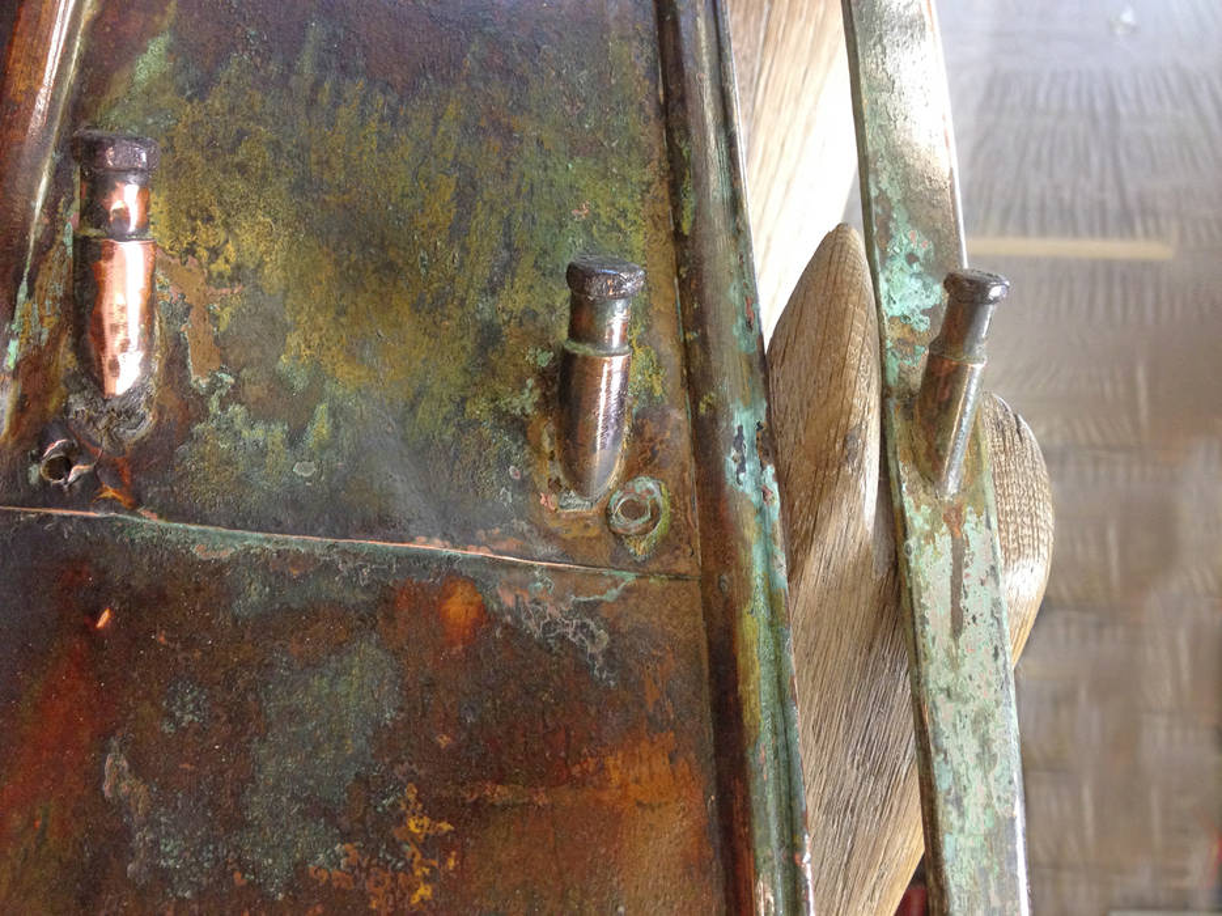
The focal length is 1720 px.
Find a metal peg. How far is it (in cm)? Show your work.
Pixel: (114, 257)
Edges: (111, 134), (117, 395)
Size in pixels = sqrt((117 - 111)^2 + (395 - 134)^2) = 261 px
Actual size: about 4.0 cm
Distance = focal length * actual size / size in pixels = 1720 * 4.0 / 261 = 26.4 cm
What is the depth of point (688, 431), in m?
0.287
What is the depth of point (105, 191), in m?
0.258
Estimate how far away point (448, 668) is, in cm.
26.9
